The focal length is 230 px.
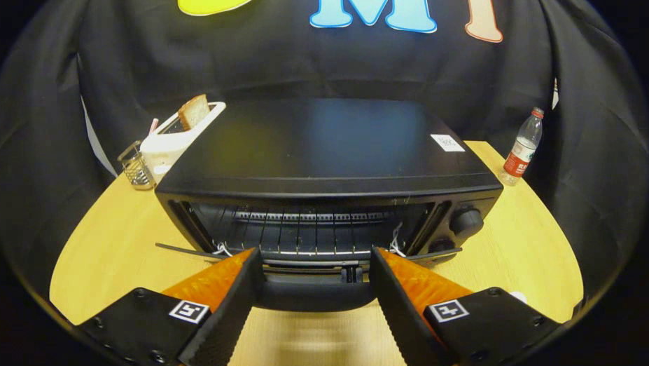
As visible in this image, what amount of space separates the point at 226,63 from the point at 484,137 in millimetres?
934

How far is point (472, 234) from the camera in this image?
7.70 inches

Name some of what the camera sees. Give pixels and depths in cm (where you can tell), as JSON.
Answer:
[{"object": "wooden table", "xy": [97, 255]}, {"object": "toaster oven", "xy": [321, 150], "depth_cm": 21.3}]

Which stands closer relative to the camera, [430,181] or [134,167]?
[430,181]

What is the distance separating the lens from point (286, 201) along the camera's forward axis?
16.7 centimetres

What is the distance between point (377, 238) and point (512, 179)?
427 millimetres

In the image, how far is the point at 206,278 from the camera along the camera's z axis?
0.318ft

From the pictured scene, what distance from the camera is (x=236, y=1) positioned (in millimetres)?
360

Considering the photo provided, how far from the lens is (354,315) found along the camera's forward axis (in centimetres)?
24.8

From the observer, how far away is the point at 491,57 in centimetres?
47.5

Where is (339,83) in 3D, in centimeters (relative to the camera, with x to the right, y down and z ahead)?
(4.2, -31.1, 56.1)

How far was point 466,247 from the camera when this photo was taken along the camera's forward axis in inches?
12.85

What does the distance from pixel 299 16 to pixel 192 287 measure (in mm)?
643

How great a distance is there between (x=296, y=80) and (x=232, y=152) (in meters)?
0.44

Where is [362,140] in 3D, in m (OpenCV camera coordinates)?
(0.040, -0.050, 0.229)

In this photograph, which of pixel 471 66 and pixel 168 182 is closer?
pixel 168 182

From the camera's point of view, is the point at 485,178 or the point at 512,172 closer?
the point at 485,178

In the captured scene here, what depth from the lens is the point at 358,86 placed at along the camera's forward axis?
56.9 cm
